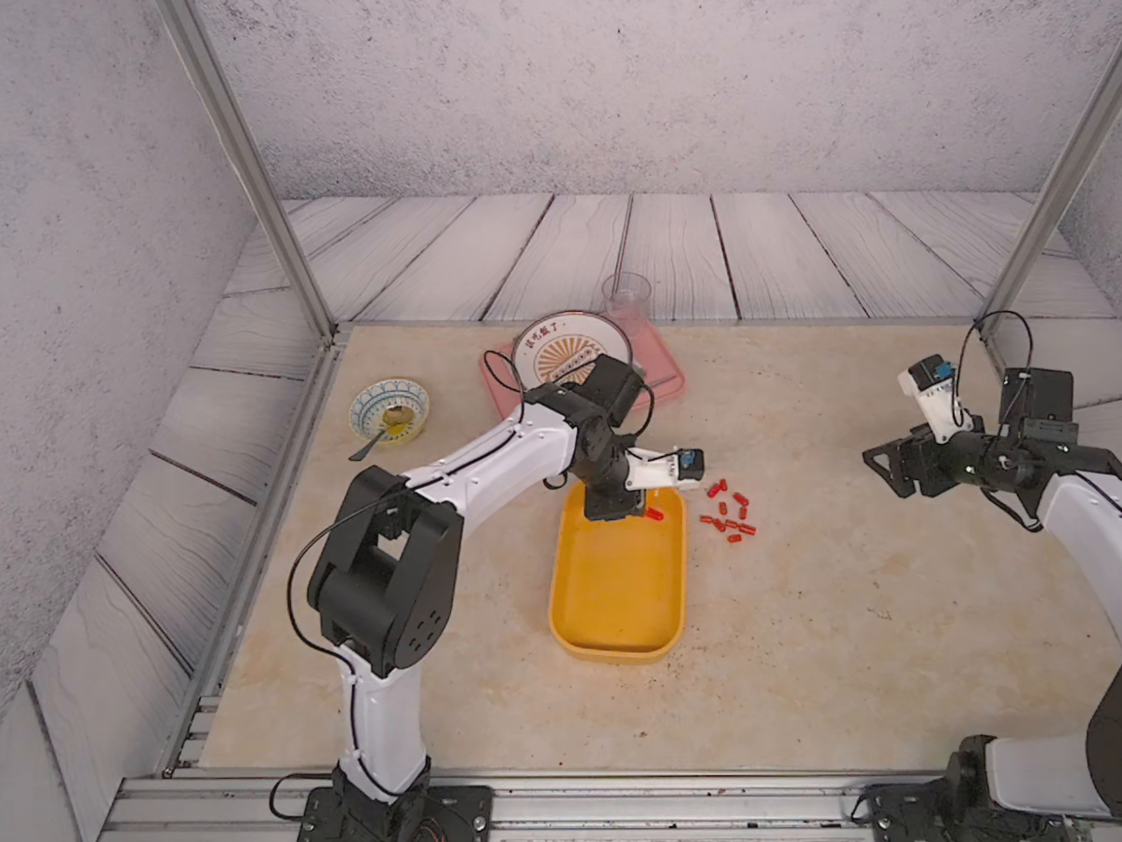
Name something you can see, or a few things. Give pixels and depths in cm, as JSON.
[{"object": "clear plastic cup", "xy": [627, 295], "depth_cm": 122.3}]
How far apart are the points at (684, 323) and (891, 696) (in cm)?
67.7
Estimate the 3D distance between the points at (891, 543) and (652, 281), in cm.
55.8
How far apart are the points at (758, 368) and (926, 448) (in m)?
0.43
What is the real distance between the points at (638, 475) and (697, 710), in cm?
28.4
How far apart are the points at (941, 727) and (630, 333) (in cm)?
71.5
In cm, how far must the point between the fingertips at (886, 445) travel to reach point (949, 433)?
10.4
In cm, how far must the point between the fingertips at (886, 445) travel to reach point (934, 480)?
10.6
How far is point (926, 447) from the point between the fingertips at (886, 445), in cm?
10.8
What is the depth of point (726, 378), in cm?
116.7
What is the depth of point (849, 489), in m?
1.02
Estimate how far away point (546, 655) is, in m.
0.87
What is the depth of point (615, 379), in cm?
76.4
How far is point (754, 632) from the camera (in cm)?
88.7
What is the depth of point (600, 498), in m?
0.83
